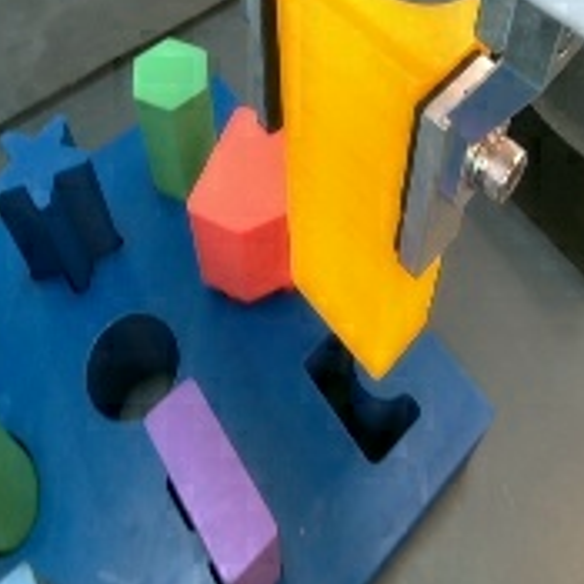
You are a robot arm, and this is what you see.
Q: Work out which of the spot at (335, 345) and the spot at (231, 522) is closer to the camera.
A: The spot at (231, 522)
Q: Pick the nearer of the spot at (265, 185) and the spot at (462, 248).
A: The spot at (265, 185)
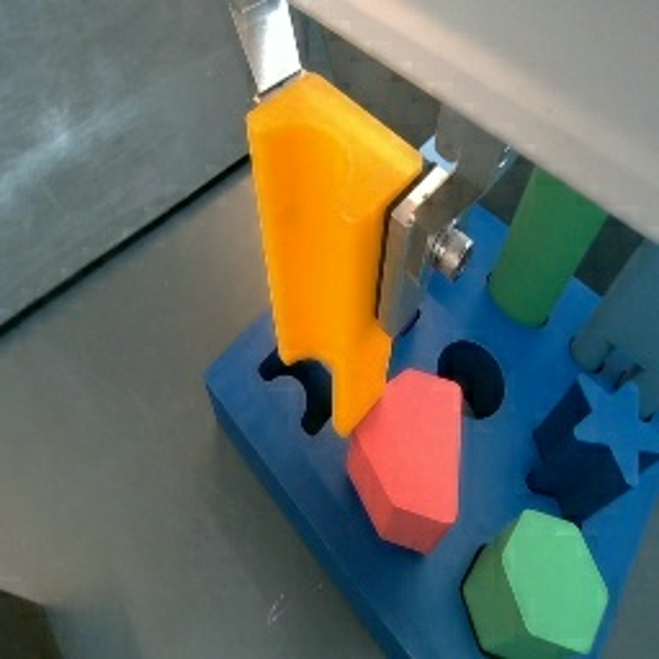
Q: Work out which of the spot at (263, 217) and the spot at (155, 305) is closer to the camera.
A: The spot at (263, 217)
Q: Pick the nearer of the spot at (451, 624) and the spot at (186, 505).
A: The spot at (451, 624)
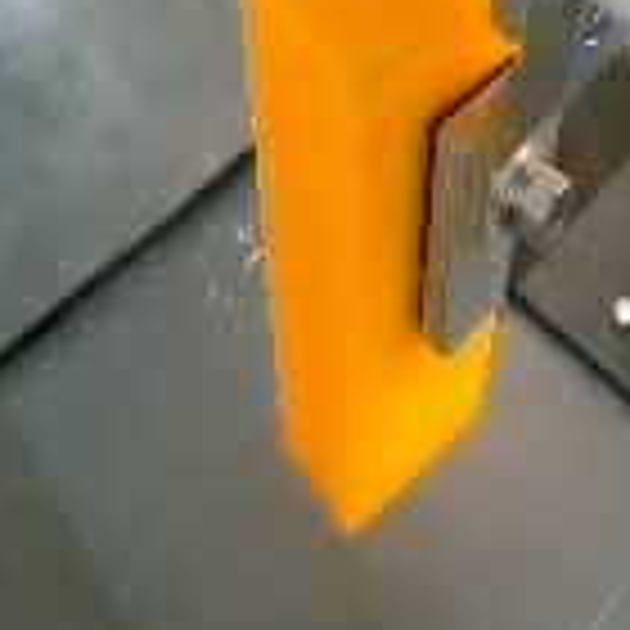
Q: Pick the nearer of the spot at (231, 105) and the spot at (285, 186).
A: The spot at (285, 186)
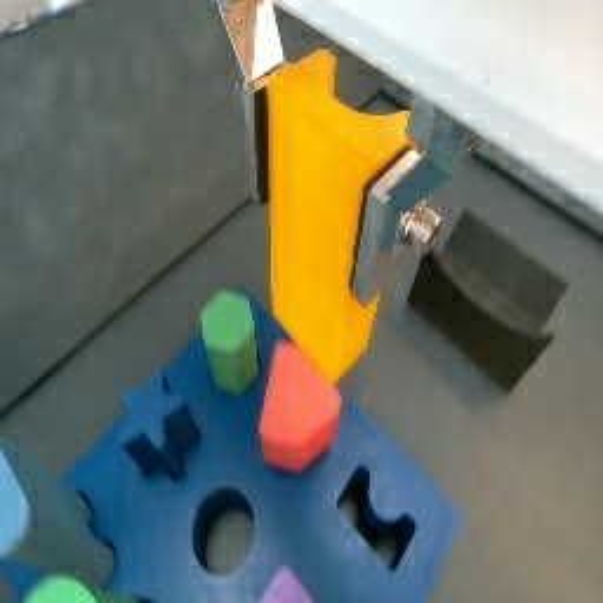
Q: Pick the nearer of the spot at (361, 34) and the spot at (130, 253).
A: The spot at (361, 34)
